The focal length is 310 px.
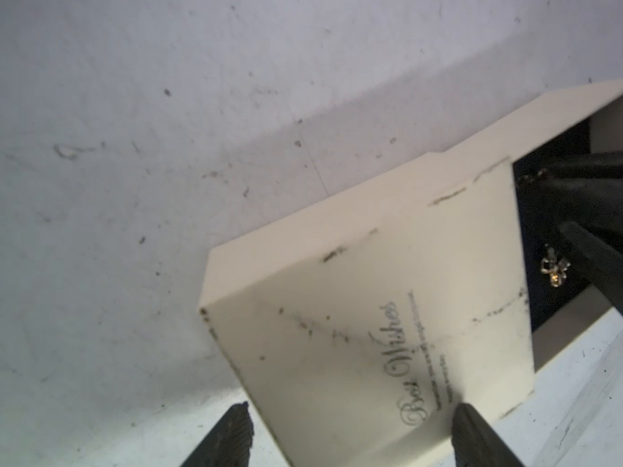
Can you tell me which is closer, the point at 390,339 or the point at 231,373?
the point at 390,339

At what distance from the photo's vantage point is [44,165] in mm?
78

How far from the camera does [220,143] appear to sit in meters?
0.085

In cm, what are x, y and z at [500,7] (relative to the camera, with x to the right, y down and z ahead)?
(6.1, -6.8, 9.6)

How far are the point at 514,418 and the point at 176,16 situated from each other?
21.4 cm

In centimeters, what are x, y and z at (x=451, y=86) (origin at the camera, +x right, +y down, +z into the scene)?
(4.6, -4.5, 9.8)

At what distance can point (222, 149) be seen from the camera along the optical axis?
0.282 feet

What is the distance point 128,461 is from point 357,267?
0.099 m

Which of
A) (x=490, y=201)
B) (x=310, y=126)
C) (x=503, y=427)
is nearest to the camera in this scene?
(x=490, y=201)

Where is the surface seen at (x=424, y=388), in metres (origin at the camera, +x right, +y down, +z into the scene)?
(0.031, 0.039, 0.080)

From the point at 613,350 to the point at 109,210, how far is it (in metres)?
0.255

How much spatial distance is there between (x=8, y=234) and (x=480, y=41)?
0.140 meters

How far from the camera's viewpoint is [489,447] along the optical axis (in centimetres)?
6.9

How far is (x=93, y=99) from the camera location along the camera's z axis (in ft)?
0.252

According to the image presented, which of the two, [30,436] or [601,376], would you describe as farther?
[601,376]

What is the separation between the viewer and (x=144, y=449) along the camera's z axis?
0.103 m

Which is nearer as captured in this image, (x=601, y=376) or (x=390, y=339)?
(x=390, y=339)

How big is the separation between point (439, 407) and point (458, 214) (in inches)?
2.08

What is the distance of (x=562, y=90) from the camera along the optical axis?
4.18 inches

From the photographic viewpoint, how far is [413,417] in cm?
8.2

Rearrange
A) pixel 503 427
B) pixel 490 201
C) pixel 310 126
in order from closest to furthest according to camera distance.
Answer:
pixel 490 201 → pixel 310 126 → pixel 503 427

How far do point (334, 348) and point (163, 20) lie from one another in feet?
0.268

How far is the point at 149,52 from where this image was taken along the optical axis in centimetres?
7.7
